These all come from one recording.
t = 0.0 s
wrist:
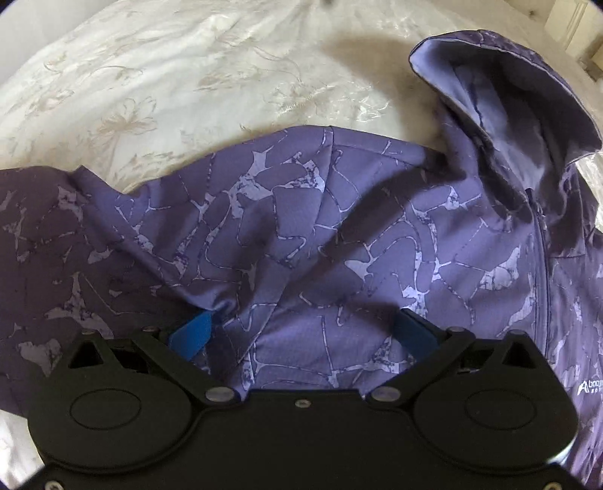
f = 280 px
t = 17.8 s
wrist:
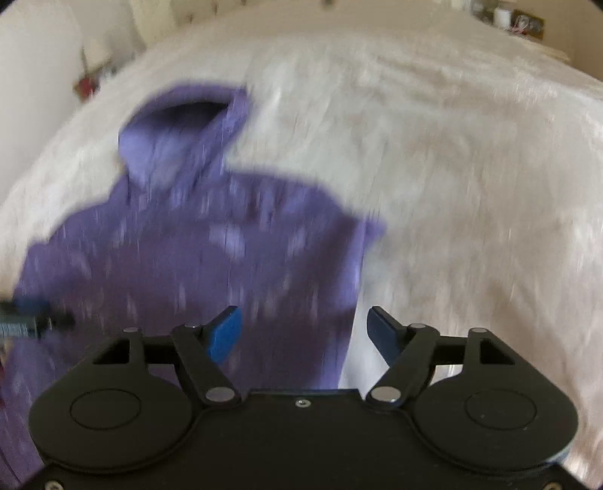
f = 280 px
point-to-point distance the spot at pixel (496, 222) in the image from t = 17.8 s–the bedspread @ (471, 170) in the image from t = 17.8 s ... 2.5 inches
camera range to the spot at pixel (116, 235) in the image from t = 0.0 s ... 5.2 inches
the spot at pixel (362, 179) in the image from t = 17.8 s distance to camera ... 10.8 inches
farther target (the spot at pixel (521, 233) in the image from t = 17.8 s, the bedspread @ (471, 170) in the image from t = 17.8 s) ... the bedspread @ (471, 170) in the image from t = 17.8 s
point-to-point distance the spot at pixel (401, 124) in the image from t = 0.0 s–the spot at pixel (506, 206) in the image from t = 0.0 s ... 4.6 inches
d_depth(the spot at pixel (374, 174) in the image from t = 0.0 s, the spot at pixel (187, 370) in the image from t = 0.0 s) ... 4.6 inches
